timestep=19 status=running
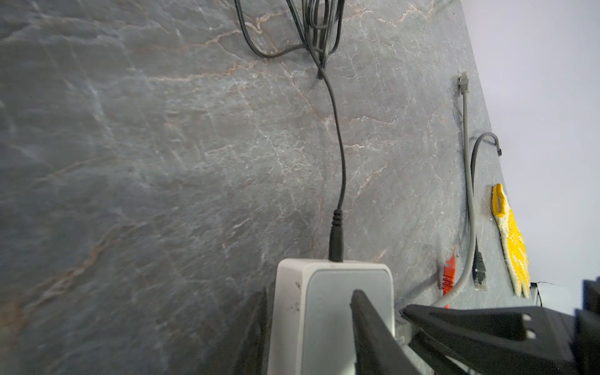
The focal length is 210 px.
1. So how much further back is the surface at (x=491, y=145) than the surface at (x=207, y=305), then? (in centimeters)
About 37.2 cm
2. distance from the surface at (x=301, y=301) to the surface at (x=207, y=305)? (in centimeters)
About 3.9 cm
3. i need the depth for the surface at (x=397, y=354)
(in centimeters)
About 6.5 cm
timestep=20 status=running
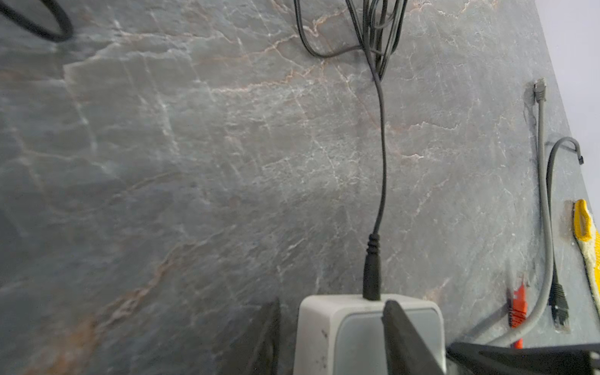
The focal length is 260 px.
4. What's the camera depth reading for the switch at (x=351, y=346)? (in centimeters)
About 8.9 cm
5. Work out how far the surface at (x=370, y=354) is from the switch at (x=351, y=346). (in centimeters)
About 1.0 cm
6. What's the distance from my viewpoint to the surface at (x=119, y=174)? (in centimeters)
About 8.7 cm
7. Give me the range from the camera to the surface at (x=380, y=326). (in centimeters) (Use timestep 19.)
About 7.5 cm
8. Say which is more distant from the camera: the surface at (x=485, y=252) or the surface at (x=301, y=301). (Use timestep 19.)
The surface at (x=485, y=252)
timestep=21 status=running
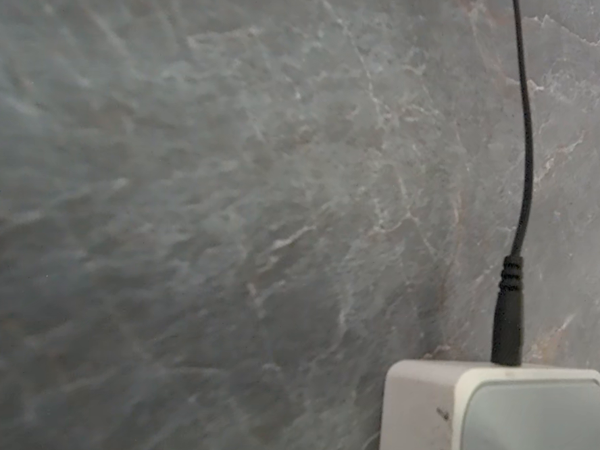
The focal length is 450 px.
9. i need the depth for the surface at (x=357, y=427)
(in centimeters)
About 9.5 cm
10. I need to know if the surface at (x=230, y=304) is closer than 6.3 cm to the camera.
No
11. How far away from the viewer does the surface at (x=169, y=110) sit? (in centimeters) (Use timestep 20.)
About 9.6 cm
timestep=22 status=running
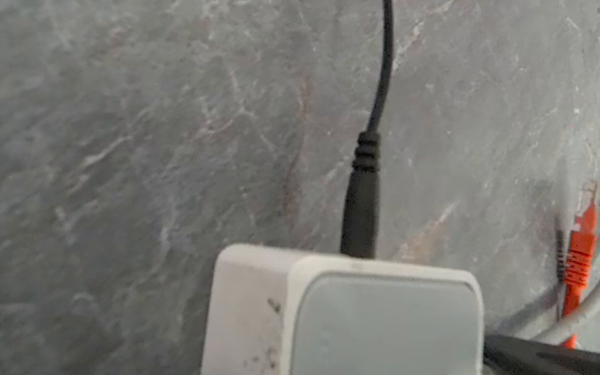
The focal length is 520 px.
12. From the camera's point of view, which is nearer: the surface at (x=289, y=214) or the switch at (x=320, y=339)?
The switch at (x=320, y=339)
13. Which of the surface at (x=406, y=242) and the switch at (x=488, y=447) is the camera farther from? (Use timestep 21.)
The surface at (x=406, y=242)
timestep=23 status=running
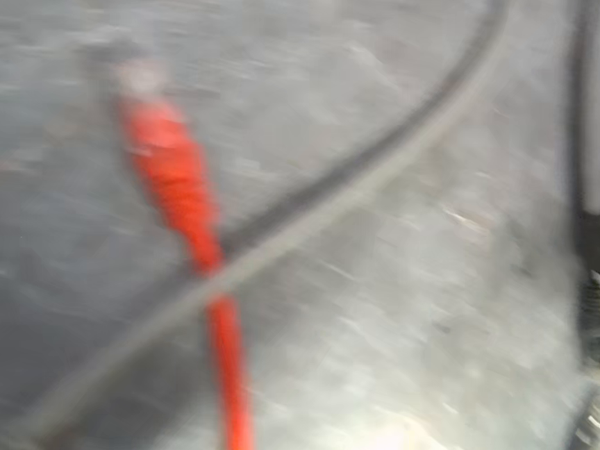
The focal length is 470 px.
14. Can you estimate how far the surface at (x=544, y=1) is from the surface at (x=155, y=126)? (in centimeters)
About 18.8 cm
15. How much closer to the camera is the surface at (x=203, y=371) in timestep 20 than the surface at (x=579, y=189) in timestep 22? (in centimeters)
16.3 cm
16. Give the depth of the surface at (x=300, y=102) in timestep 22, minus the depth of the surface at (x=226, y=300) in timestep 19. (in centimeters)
3.1 cm
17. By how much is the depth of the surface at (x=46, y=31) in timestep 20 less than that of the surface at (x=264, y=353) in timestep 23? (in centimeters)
7.2 cm
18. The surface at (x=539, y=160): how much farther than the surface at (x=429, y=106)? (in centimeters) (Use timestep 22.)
About 5.9 cm
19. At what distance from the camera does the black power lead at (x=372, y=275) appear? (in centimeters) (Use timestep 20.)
About 10.7 cm
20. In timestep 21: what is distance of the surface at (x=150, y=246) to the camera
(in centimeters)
About 8.1 cm
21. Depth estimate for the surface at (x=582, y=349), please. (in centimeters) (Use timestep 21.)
About 15.0 cm
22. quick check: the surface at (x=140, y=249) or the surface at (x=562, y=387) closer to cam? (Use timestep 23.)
The surface at (x=140, y=249)
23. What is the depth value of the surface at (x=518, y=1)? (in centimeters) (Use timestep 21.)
About 14.5 cm
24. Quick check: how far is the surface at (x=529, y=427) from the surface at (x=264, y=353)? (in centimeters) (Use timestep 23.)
About 11.8 cm
